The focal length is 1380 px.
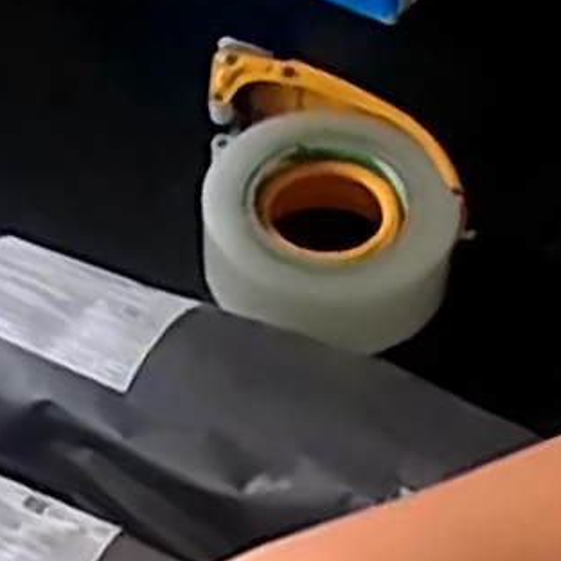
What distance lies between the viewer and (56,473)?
1.881 feet

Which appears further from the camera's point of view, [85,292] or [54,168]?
[54,168]

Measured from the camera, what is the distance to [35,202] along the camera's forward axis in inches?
43.31

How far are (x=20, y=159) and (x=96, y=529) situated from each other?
611mm

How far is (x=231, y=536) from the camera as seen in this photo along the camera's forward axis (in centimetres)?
53.7

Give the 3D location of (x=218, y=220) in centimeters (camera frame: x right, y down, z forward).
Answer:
(-3.0, -3.0, 67.7)

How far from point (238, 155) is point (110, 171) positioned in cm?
39.7

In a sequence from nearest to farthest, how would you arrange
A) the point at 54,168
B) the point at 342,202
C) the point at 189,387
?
the point at 189,387 → the point at 342,202 → the point at 54,168

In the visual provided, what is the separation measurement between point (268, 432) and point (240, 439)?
1.2 cm

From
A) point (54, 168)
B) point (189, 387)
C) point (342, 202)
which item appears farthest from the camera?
point (54, 168)

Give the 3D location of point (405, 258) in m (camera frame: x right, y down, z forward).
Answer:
(0.060, -0.011, 0.673)

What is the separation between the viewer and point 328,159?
0.723 m

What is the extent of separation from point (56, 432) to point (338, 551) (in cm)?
25.6

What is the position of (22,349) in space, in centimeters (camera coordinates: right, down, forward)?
(-10.6, 2.9, 56.5)

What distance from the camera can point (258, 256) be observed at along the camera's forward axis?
66.5 cm

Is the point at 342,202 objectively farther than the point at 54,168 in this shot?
No

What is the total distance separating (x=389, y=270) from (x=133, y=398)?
0.171m

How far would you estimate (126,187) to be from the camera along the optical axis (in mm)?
1098

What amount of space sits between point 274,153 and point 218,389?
20.2cm

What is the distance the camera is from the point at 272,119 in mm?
737

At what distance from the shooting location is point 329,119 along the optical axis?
734 mm

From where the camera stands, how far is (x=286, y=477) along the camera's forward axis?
529 millimetres
